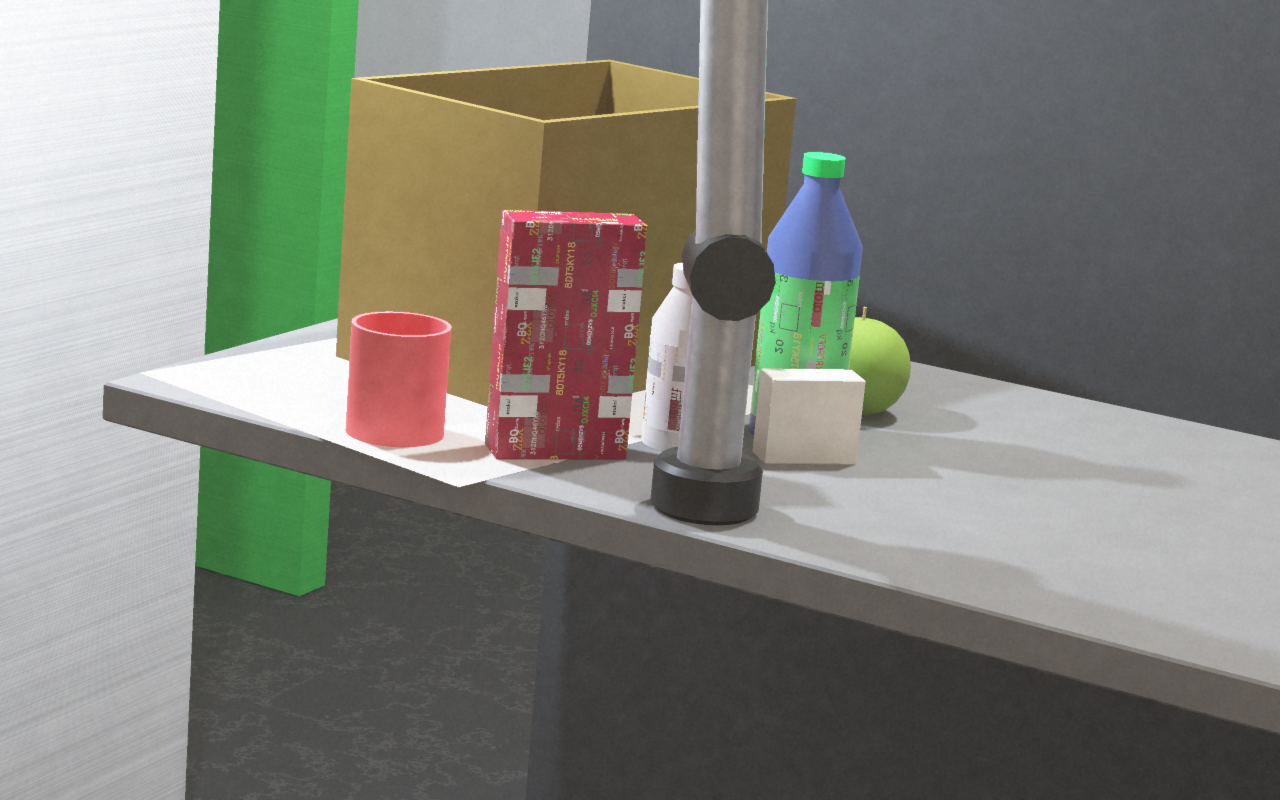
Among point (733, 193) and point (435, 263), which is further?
point (435, 263)

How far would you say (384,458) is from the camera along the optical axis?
1.746 metres

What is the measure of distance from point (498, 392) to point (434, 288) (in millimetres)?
181

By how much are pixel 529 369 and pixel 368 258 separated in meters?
0.255

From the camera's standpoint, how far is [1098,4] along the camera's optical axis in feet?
7.077

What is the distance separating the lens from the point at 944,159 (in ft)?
7.390

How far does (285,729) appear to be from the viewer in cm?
300.9

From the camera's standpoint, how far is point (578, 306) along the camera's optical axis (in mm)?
1751

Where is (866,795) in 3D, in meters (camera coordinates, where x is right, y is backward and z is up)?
(0.215, -2.415, -0.376)

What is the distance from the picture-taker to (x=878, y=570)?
5.279 feet

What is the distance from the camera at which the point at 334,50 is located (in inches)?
127.87

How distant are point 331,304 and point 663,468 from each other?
174.8 cm

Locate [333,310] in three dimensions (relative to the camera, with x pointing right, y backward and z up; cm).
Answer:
(-40.6, -336.6, 11.9)

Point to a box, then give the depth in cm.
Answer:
(808, 416), 181.2 cm

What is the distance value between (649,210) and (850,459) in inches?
10.09

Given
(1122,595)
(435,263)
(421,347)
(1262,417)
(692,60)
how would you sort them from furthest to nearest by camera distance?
(692,60) → (1262,417) → (435,263) → (421,347) → (1122,595)

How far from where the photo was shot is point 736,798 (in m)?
2.488

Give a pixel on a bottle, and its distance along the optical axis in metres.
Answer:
(811, 279), 1.831 metres

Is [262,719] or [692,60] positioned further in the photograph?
[262,719]
